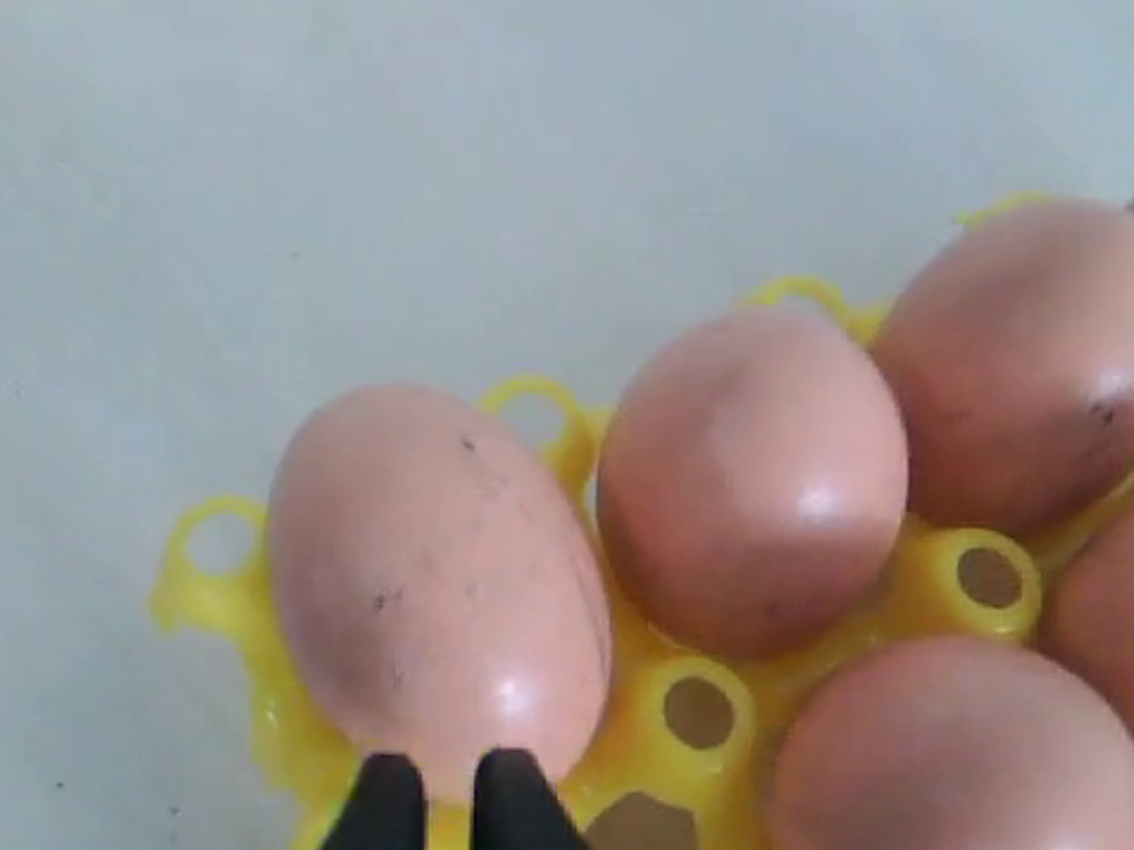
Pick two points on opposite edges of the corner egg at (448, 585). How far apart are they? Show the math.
True span: about 4.3 cm
Edges: (281, 630), (590, 548)
Span in the image = sqrt((590 - 281)^2 + (630 - 548)^2) = 320 px
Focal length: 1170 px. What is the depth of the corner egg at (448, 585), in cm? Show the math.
Distance from the camera = focal length * true span / span in the image = 1170 * 4.3 / 320 = 15.7 cm
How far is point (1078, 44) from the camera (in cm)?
29.6
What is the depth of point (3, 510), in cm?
21.5
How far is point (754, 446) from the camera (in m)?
0.150
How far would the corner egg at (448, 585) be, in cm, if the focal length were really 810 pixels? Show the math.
Distance from the camera = focal length * true span / span in the image = 810 * 4.3 / 320 = 10.9 cm
